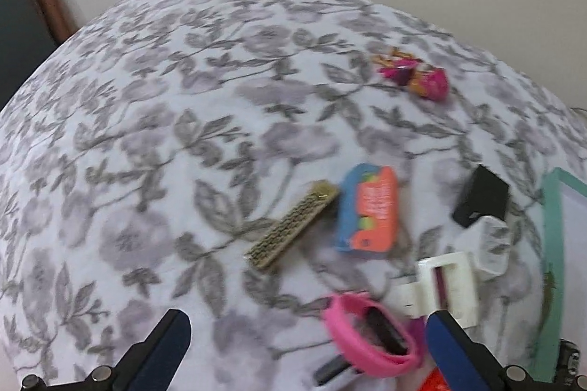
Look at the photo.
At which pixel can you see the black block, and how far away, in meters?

481,197, 0.20m

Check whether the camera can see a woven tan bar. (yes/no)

yes

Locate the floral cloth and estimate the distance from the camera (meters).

128,171, 0.24m

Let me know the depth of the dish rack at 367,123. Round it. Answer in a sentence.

This photo doesn't show any dish rack.

